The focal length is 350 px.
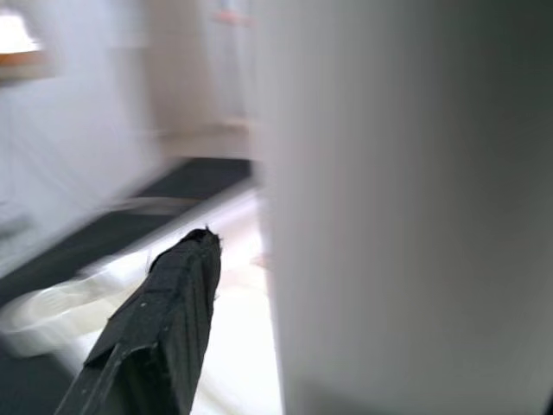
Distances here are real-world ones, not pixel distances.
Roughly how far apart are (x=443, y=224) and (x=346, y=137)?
1.7 centimetres

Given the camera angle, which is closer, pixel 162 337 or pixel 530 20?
pixel 530 20

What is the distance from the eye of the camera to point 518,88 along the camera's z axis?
0.037 meters

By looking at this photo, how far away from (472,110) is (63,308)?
38.0 centimetres

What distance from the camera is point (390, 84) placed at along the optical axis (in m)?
0.041

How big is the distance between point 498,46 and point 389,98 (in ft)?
0.038

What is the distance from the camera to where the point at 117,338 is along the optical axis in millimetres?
63

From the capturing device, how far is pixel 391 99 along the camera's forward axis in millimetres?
41

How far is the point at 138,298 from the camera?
71mm

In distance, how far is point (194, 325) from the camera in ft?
0.246

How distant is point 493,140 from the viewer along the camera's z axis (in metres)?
0.039

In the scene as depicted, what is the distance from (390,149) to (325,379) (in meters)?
0.047

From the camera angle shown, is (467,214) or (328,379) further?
(328,379)

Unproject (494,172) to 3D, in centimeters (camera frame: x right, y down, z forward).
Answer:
(2.5, -0.4, 4.1)

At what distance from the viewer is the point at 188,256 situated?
8.4 cm

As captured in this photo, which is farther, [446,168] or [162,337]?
[162,337]

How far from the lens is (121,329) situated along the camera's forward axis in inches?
2.54

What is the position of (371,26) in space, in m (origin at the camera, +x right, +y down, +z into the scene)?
(0.011, -0.020, 0.040)

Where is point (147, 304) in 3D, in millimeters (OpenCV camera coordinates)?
(-26, 20, 69)
